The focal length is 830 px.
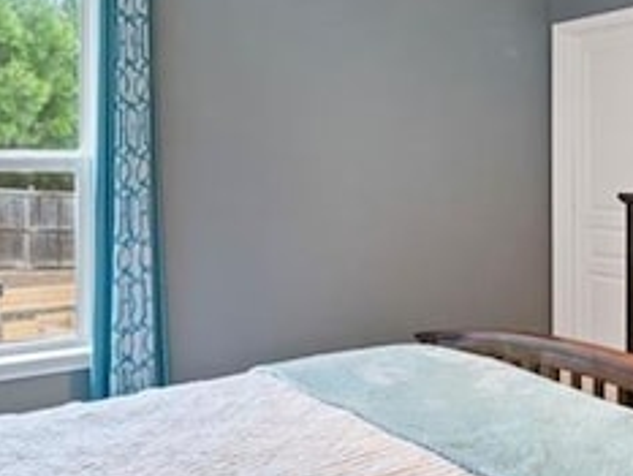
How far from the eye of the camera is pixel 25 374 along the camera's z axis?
11.2 feet

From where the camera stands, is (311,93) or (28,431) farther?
(311,93)

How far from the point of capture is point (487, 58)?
420cm

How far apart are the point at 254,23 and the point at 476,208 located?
1.44 m

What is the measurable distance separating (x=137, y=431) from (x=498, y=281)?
2.60 meters

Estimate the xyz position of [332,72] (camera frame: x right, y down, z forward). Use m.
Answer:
(0.09, -0.76, 3.84)

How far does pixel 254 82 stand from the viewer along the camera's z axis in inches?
145

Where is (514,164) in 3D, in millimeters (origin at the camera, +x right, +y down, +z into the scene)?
(1055, -388, 4301)

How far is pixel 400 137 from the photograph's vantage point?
4007mm

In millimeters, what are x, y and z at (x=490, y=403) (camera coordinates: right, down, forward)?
(417, 393, 1967)

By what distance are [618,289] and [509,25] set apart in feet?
4.95

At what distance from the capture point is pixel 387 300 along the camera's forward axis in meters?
4.03

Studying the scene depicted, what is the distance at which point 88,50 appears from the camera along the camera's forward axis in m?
3.45

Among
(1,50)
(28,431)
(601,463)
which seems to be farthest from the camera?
(1,50)

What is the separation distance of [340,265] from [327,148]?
54 cm

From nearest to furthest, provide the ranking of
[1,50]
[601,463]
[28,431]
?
[601,463]
[28,431]
[1,50]

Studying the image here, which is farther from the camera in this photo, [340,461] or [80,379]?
[80,379]

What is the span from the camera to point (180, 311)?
3599 mm

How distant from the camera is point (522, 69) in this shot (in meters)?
4.30

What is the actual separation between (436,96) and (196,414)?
7.75 ft

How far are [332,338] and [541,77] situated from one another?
179cm

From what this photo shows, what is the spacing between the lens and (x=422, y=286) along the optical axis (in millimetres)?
4112

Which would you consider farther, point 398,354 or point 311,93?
point 311,93
